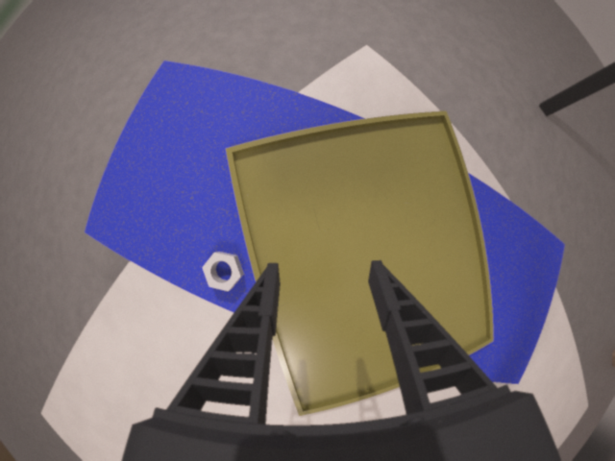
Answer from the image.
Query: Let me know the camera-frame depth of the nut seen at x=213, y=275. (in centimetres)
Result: about 22.7 centimetres
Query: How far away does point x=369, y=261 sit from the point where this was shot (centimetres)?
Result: about 24.2 centimetres
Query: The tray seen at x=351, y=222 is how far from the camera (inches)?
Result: about 9.6 inches
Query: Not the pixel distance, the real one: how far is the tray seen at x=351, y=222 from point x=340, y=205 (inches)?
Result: about 0.8 inches
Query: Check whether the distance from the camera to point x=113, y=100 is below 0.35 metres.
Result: no
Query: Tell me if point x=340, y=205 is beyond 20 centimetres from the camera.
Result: yes
